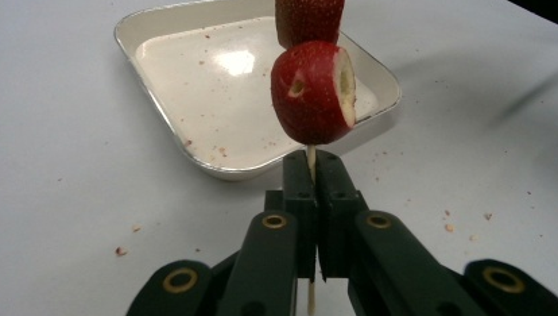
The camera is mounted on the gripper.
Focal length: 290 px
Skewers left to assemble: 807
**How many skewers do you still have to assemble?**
807 skewers

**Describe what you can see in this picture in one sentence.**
A black gripper holds a thin wooden stick with red fruit pieces on it, in front of a shallow cream-coloured tray on a white surface scattered with small crumbs.

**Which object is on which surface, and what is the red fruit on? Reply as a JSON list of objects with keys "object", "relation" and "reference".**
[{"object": "tray", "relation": "on", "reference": "white table"}, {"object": "red fruit pieces", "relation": "on", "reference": "wooden skewer"}]

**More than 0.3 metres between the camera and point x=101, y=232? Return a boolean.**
false

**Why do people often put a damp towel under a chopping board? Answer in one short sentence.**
It keeps the board from sliding around while they cut.

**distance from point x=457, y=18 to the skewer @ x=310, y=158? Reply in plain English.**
Point x=457, y=18 and the skewer @ x=310, y=158 sit about 0.339 metres from each other.

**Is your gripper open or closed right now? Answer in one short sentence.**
My gripper is closed around a thin stick.

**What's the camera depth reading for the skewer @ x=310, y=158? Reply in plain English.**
The skewer @ x=310, y=158 appears at a camera distance of 0.094 metres.

